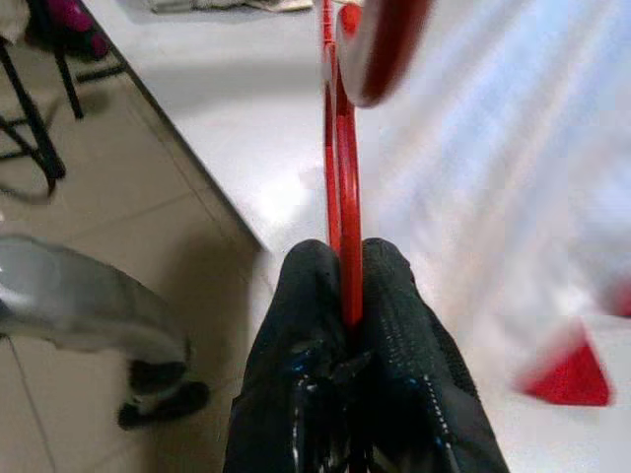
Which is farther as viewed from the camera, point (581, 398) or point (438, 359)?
point (581, 398)

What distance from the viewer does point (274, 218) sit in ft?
1.02

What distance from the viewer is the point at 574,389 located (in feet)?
0.88

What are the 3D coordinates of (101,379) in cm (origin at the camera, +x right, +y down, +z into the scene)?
(-45.6, 31.6, 85.9)

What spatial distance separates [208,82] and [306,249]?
0.35 meters

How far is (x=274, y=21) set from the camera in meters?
0.47

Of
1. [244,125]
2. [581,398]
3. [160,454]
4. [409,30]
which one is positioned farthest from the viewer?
[160,454]

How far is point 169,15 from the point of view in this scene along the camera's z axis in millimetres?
437

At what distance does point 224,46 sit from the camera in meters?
0.42

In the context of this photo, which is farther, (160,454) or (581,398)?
(160,454)

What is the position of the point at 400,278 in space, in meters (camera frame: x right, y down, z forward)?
(0.016, 0.009, 0.074)

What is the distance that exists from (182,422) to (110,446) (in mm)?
140

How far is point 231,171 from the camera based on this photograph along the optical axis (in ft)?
1.08

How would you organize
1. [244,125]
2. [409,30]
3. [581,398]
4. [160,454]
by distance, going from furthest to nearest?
[160,454] > [244,125] > [581,398] > [409,30]

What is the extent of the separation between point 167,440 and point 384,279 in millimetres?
921

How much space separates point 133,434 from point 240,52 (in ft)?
2.56

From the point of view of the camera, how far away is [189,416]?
85.6 centimetres

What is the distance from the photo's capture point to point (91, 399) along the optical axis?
0.84 metres

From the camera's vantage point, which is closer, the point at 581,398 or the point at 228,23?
the point at 581,398

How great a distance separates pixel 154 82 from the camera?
0.37m

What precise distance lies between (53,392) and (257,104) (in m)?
0.80

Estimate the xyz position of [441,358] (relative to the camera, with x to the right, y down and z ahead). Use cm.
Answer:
(1.9, 1.9, 6.0)
